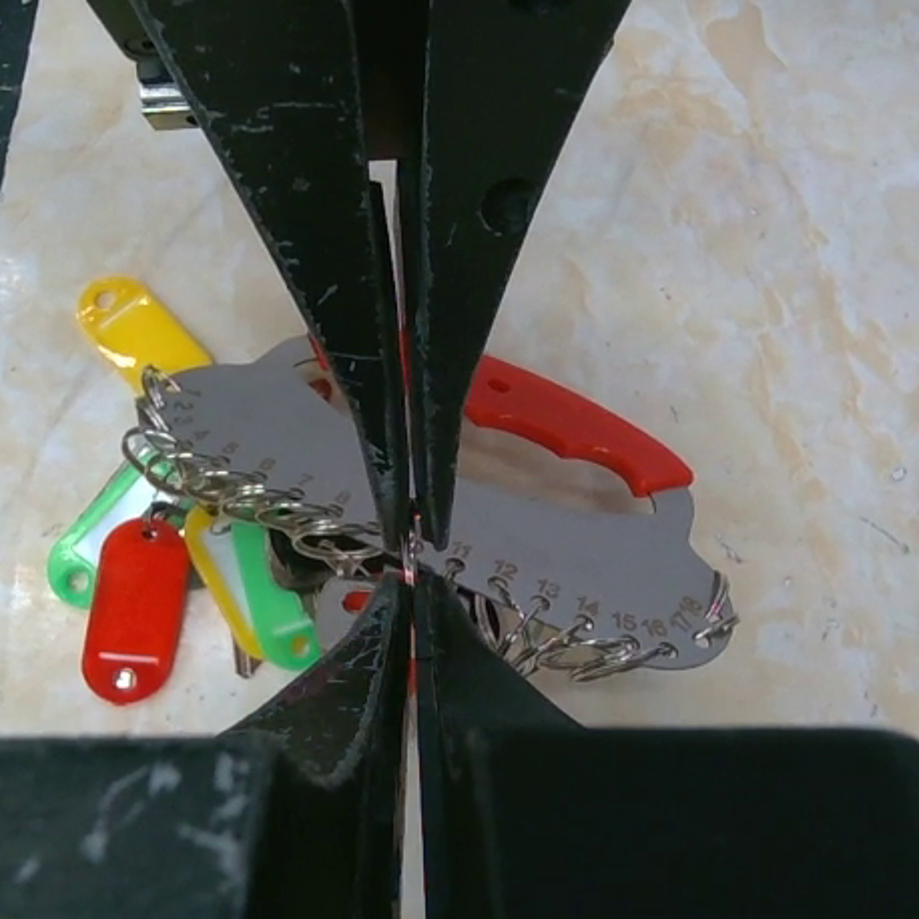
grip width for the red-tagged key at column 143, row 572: 2.2 cm
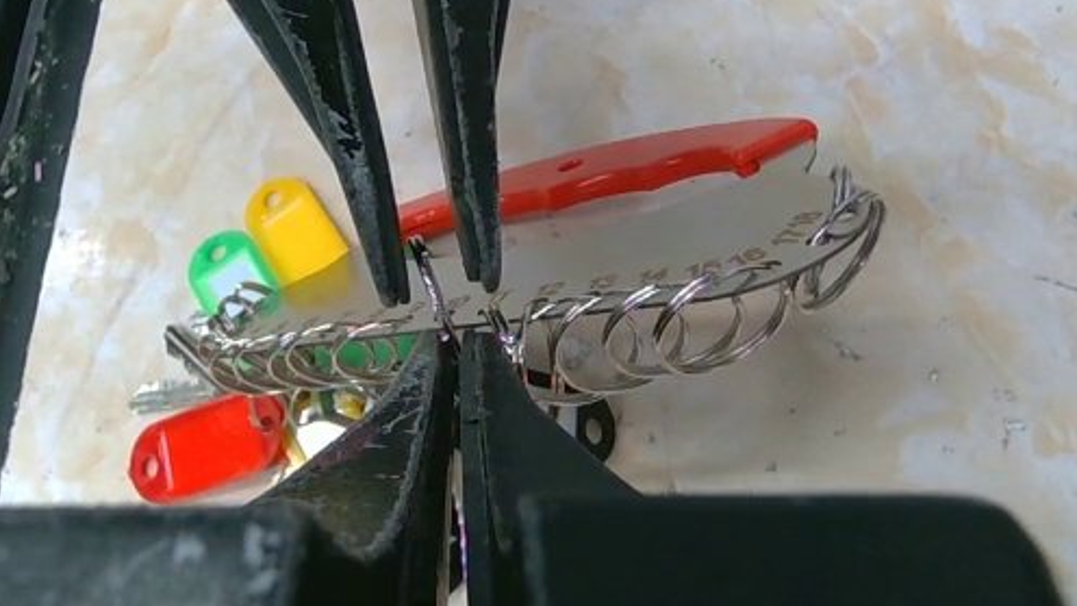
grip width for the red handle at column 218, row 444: 2.0 cm
